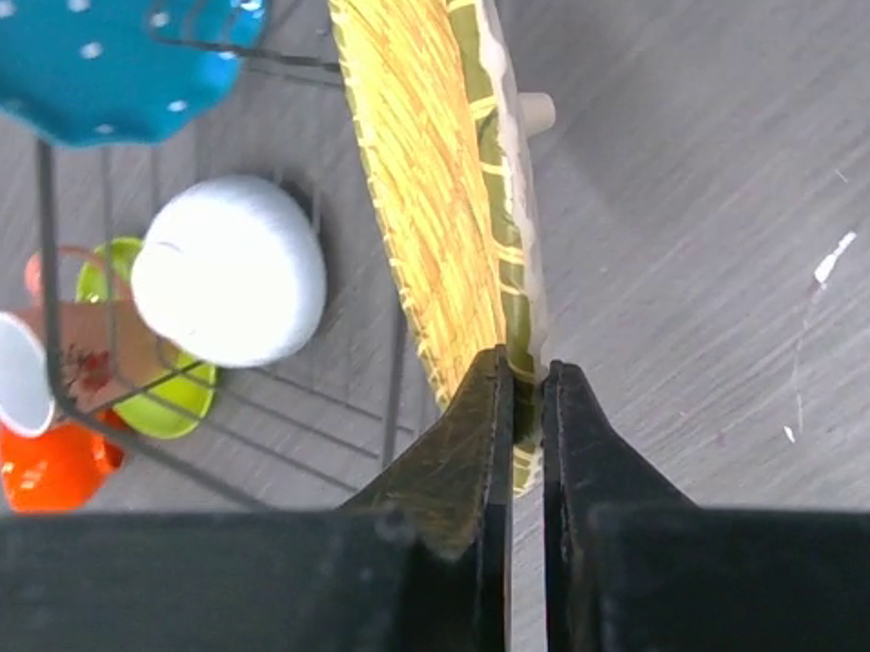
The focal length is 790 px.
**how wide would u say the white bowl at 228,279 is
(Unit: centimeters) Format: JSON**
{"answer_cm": 10.4}

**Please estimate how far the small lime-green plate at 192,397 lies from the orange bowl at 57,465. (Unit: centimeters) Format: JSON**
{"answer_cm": 10.8}

